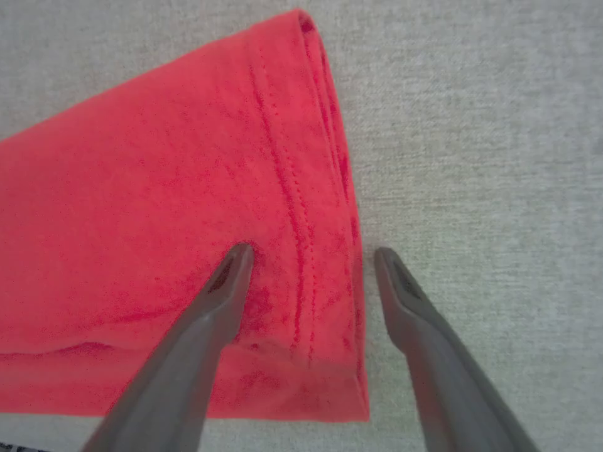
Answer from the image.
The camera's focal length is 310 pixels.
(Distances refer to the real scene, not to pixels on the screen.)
line length pixel (352, 270) to pixel (428, 284) - 25 mm
range to pixel (540, 59) - 91 mm
pixel (265, 299) depth - 108 mm
Euclidean distance pixel (151, 187) to pixel (480, 192) - 111 mm
pixel (428, 284) depth value - 101 mm
depth at pixel (151, 187) - 112 mm
pixel (352, 270) range from camera - 102 mm
